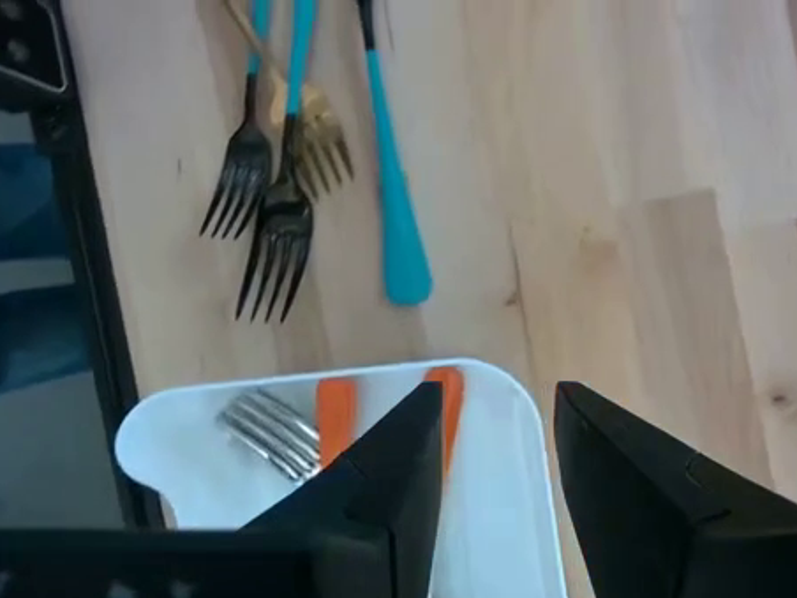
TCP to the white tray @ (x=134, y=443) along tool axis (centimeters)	7
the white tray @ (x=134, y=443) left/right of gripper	left
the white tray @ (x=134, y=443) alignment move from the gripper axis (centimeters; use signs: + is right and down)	[-12, 5]
